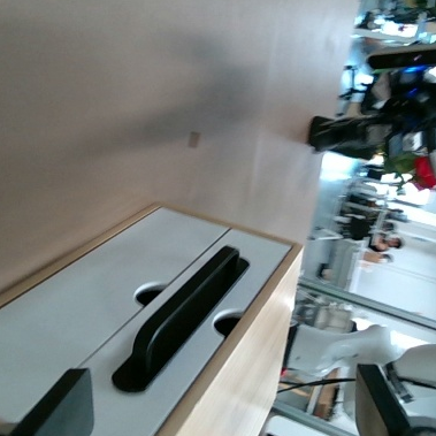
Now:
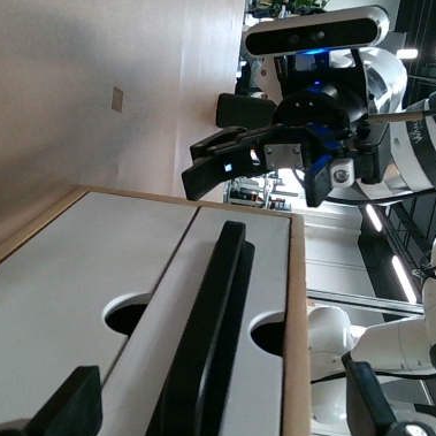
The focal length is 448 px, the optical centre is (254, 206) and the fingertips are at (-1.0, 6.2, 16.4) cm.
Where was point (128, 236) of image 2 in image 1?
[171, 243]
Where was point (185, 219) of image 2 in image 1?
[215, 236]
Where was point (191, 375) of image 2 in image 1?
[154, 332]
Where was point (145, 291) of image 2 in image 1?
[165, 282]
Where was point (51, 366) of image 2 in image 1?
[97, 315]
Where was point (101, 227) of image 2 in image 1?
[157, 235]
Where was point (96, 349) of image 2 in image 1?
[123, 311]
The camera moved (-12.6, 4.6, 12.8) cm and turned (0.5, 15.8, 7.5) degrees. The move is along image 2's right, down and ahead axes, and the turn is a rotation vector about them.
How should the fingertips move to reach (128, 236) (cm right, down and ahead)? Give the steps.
Same point in image 1: (171, 243)
Lens distortion: small
Corrected for the turn = (171, 243) rotated by (-0.5, -15.8, -7.5) degrees = (40, 271)
Parallax in x = 40 - 128 = -88 px
Pixels from centre = 40 - 254 = -214 px
Depth = (focal length * move right - pixels from centre * move ahead) / parallax = (448 * (-12.6) - (-214) * 12.8) / (-88) = (-5644.8 - (-2739.2)) / (-88) = -2905.6 / (-88) = 33.0 cm
Right of the camera = (x - centre x) * depth / focal length = (128 - 254) * 33.0 / 448 = -9.3 cm
Down from the camera = (y - centre y) * depth / focal length = (236 - 206) * 33.0 / 448 = 2.2 cm
Offset = (right, down, depth) - fingertips = (-9.3, 2.2, 33.0) - (-1.0, 6.2, 16.4) = (-8.3, -4.0, 16.6) cm
If I closed now, would that point be between the fingertips? no
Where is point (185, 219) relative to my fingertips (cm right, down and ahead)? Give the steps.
Same point in image 1: (215, 236)
Lens distortion: small
Corrected for the turn = (215, 236) rotated by (-0.5, -15.8, -7.5) degrees = (89, 256)
Parallax in x = 89 - 185 = -96 px
Pixels from centre = 89 - 254 = -165 px
Depth = (focal length * move right - pixels from centre * move ahead) / parallax = (448 * (-12.6) - (-165) * 12.8) / (-96) = (-5644.8 - (-2112)) / (-96) = -3532.8 / (-96) = 36.8 cm
Right of the camera = (x - centre x) * depth / focal length = (185 - 254) * 36.8 / 448 = -5.7 cm
Down from the camera = (y - centre y) * depth / focal length = (219 - 206) * 36.8 / 448 = 1.1 cm
Offset = (right, down, depth) - fingertips = (-5.7, 1.1, 36.8) - (-1.0, 6.2, 16.4) = (-4.7, -5.1, 20.4) cm
If I closed now, would that point be between the fingertips? no
